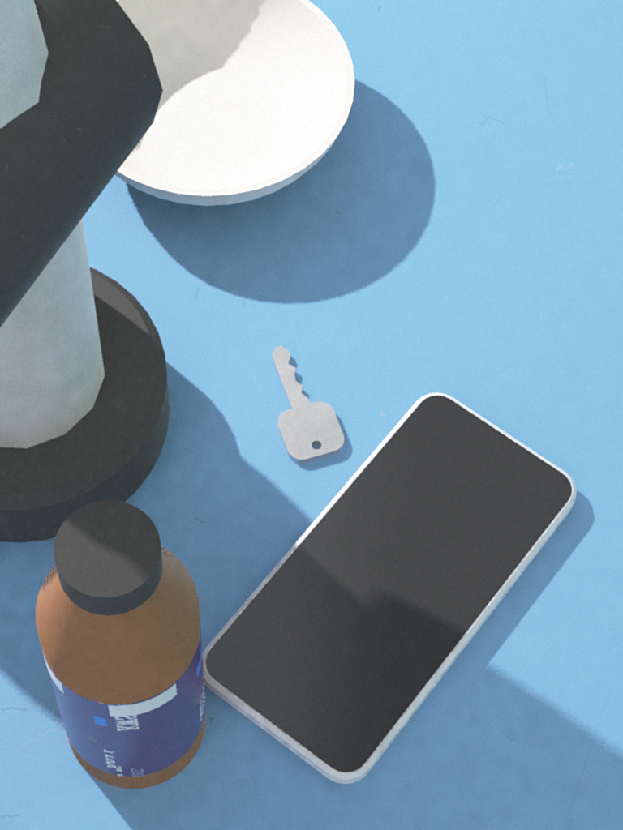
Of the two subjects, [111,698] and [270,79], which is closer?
[111,698]

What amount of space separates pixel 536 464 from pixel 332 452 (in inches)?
3.10

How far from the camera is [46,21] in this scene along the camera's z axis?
48.2 cm

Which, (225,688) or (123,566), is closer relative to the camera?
(123,566)

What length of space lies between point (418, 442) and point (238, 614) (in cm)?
9.9

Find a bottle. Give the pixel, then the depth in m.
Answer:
(123, 647), 0.489 m

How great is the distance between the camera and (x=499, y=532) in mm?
633

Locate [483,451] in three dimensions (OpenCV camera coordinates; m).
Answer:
(0.067, 0.014, 0.650)

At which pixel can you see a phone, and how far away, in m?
(388, 587), 0.620 m

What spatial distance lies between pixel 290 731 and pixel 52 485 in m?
0.123

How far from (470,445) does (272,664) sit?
0.387 feet

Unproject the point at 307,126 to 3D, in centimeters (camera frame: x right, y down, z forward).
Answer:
(-0.2, -12.4, 72.2)

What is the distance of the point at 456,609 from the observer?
61.7 cm

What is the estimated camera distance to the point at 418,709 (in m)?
0.606

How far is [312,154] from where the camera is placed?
68.4 cm

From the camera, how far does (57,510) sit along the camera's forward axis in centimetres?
61.2

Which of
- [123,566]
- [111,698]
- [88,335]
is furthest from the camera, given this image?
[88,335]

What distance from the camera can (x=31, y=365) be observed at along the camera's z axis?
0.568 meters

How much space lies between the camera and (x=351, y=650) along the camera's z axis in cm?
60.8
